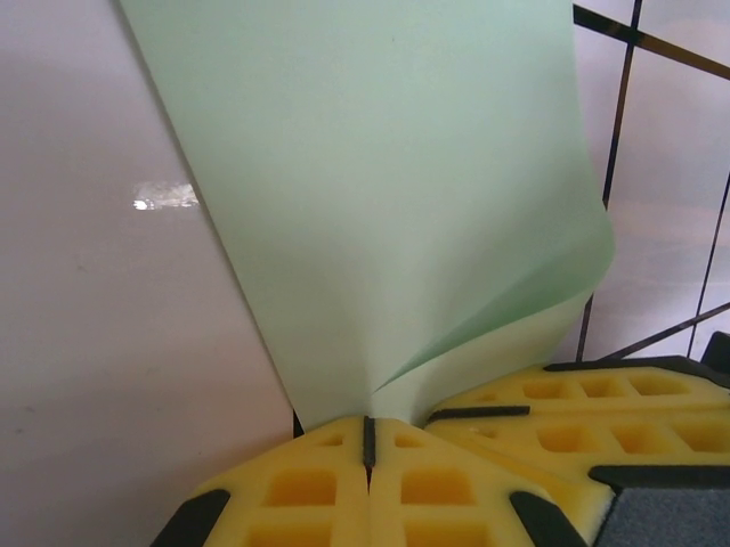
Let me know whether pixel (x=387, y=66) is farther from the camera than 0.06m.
yes
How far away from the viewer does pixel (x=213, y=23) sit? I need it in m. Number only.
0.061
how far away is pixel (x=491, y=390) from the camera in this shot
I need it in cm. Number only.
11.1
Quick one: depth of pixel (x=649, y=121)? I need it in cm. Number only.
13.7
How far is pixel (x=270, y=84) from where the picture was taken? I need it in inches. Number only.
2.7
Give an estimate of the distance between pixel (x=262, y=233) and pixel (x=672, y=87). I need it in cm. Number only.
14.3
